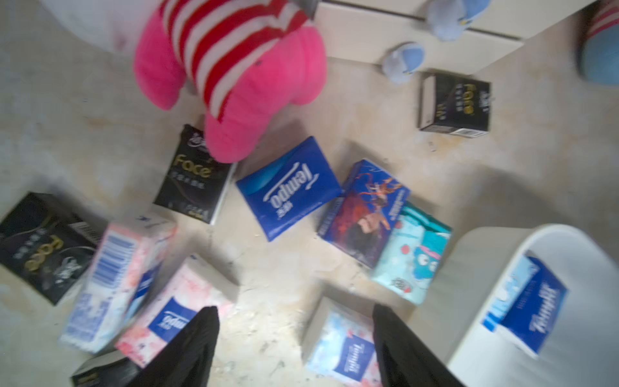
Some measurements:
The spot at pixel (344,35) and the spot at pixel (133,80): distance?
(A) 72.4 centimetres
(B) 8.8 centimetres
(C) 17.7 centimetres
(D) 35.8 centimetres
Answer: C
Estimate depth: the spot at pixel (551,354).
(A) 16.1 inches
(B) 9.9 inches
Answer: B
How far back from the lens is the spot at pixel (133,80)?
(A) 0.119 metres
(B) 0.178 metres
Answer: B
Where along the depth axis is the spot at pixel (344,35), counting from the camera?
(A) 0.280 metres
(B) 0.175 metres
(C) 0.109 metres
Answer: B
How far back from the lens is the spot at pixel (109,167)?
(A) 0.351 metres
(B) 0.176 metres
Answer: B
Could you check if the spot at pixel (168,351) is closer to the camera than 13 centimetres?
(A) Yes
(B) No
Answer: A
